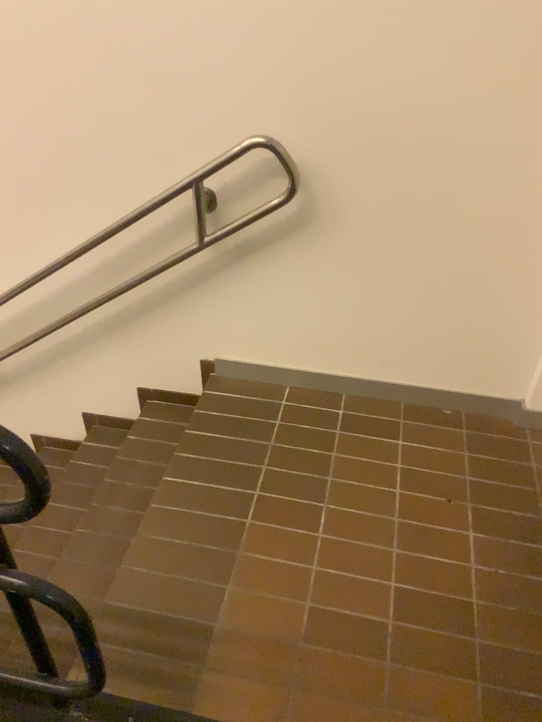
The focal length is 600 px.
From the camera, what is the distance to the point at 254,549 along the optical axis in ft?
5.34

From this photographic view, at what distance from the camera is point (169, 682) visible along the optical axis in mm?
1342

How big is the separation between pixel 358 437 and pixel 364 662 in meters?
0.75

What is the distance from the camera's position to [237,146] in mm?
1714

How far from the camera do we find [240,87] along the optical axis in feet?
5.30

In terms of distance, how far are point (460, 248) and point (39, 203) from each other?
1356 millimetres

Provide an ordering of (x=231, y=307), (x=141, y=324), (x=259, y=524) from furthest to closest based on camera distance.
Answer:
(x=141, y=324) → (x=231, y=307) → (x=259, y=524)

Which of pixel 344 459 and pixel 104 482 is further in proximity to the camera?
pixel 104 482

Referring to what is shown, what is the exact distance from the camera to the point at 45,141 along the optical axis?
6.04 feet

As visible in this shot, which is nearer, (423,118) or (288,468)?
(423,118)

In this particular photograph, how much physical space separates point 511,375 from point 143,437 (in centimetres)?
134

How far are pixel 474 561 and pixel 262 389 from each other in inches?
36.4

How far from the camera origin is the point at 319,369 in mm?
2139

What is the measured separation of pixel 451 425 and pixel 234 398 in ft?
2.50

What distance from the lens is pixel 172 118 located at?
1708mm

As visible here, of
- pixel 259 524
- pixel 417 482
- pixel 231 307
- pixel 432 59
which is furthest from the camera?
pixel 231 307

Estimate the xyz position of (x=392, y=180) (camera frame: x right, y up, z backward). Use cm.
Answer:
(34, 49, -168)

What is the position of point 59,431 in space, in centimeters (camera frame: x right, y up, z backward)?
(-93, -35, -265)

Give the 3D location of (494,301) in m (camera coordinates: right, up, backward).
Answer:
(0.69, 0.16, -1.83)

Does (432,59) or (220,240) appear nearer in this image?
(432,59)

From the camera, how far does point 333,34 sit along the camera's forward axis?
58.7 inches

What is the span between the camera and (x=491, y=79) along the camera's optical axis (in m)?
1.47

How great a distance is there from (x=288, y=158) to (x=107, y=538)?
128 centimetres
